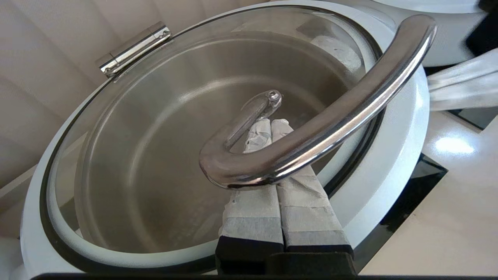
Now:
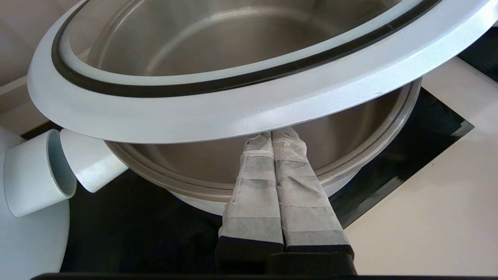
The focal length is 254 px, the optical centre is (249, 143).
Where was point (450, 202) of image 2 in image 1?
[435, 251]
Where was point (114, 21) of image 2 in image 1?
[95, 131]
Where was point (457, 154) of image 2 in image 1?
[435, 200]
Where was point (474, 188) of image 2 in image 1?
[456, 233]
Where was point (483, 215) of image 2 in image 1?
[468, 262]
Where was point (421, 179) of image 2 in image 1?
[405, 231]
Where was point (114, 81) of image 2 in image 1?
[96, 259]
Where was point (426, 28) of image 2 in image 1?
[349, 202]
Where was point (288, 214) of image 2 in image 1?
on the gripper
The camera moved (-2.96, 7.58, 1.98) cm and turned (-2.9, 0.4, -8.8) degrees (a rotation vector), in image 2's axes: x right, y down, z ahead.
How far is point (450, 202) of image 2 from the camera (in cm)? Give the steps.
In image 1: (435, 251)
Lens distortion: small
Without the rotation = (435, 251) rotated by (2.9, -0.4, 8.8) degrees = (411, 262)
Parallax in y = 262 - 202 = 60 px
Pixels from centre = 262 - 143 = 119 px
Depth = (focal length * move down - pixels from centre * move ahead) / parallax = (254 * 7.58 - 119 * 1.98) / 60 = (1925.32 - 235.62) / 60 = 1689.7 / 60 = 28.2 cm
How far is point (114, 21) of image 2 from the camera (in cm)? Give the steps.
In image 1: (95, 131)
Lens distortion: small
Without the rotation = (95, 131) rotated by (2.9, -0.4, 8.8) degrees = (96, 94)
Parallax in y = 94 - 21 = 73 px
Pixels from centre = 94 - 143 = -49 px
Depth = (focal length * move down - pixels from centre * move ahead) / parallax = (254 * 7.58 - (-49) * 1.98) / 73 = (1925.32 - (-97.02)) / 73 = 2022.34 / 73 = 27.7 cm
